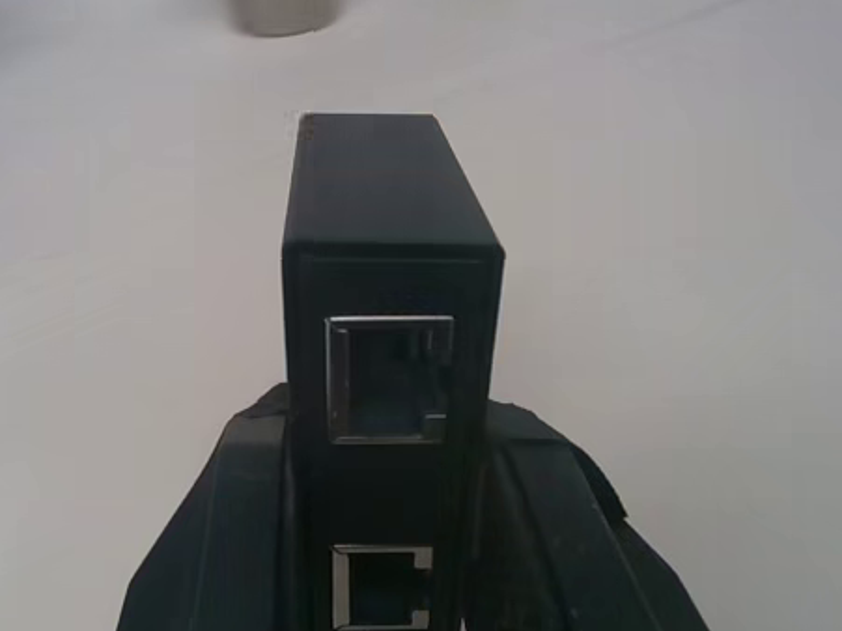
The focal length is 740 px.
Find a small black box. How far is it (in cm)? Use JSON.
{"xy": [394, 256], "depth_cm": 6.8}
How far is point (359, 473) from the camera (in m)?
0.076
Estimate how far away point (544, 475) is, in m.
0.072
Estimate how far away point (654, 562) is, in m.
0.064
